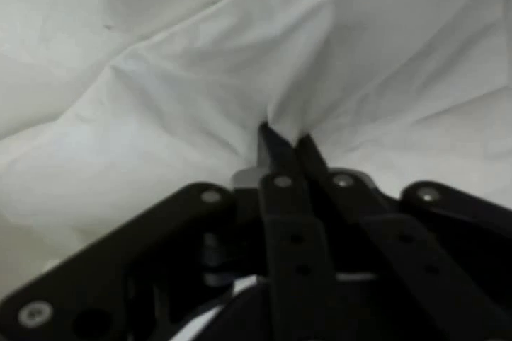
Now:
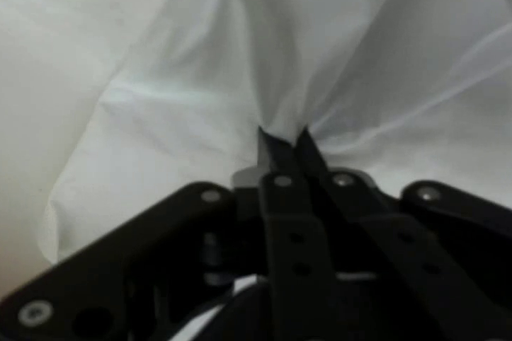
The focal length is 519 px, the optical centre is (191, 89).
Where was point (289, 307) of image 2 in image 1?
on the gripper
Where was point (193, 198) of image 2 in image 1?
on the gripper
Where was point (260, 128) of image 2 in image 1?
moved
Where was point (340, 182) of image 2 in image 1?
on the gripper
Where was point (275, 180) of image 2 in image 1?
on the gripper
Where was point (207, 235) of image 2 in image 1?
on the gripper
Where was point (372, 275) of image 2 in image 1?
on the gripper
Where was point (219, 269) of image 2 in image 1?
on the gripper
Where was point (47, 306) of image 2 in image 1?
on the gripper
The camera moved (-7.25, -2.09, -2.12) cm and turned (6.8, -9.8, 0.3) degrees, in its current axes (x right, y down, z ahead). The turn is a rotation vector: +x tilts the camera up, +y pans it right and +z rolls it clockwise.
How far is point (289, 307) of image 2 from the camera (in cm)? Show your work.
Match in image 1: it moves with the camera, so can't triangulate
Estimated depth ~ 7.7 cm
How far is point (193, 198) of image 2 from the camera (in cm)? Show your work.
Match in image 1: it moves with the camera, so can't triangulate
Estimated depth ~ 11.8 cm
